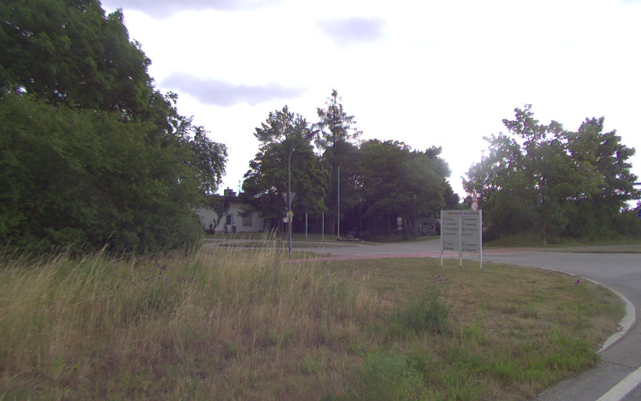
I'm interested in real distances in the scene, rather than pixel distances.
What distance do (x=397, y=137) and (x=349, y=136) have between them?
10395 mm

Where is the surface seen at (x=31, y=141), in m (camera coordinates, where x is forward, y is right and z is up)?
(9.74, -6.37, 1.25)

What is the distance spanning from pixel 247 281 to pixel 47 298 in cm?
294

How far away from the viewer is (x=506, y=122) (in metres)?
34.0

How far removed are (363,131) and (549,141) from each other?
64.5 ft

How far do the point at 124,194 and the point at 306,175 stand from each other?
21.5 meters

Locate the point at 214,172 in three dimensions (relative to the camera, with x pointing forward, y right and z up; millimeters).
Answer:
(21819, -5237, 1311)

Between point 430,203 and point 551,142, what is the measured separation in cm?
2491

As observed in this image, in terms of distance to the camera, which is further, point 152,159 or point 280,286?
point 152,159

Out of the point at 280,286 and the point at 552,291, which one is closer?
the point at 280,286

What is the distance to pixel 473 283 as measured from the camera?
30.6 ft

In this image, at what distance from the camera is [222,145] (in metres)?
22.4

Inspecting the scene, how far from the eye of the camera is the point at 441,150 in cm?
7228

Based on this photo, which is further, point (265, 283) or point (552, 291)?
point (552, 291)

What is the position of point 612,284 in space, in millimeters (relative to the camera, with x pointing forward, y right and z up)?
(9604, 6313, -1757)

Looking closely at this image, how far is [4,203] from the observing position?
35.2 ft

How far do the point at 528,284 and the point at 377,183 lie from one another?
151 ft

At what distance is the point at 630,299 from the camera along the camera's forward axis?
7588 millimetres

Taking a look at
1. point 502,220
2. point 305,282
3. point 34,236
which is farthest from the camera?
point 502,220

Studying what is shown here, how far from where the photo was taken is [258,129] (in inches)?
1724

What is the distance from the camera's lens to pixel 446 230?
14267 millimetres

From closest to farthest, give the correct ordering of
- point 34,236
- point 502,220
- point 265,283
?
point 265,283
point 34,236
point 502,220

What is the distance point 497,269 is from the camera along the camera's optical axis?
12.4 meters
